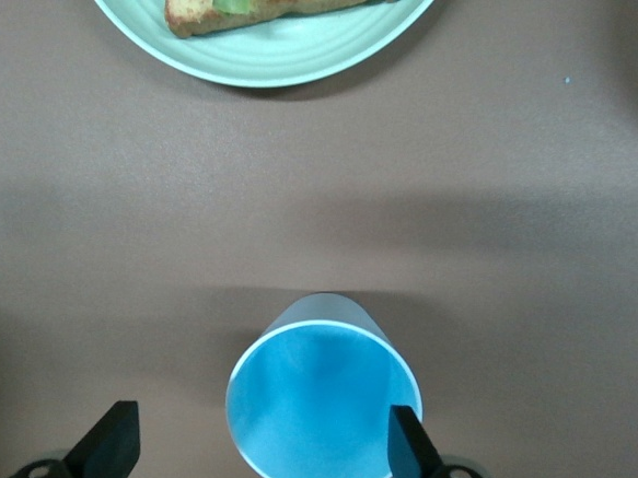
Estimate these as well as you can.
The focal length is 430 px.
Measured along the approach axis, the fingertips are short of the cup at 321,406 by 6.5 centimeters.
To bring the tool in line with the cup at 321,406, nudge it right.
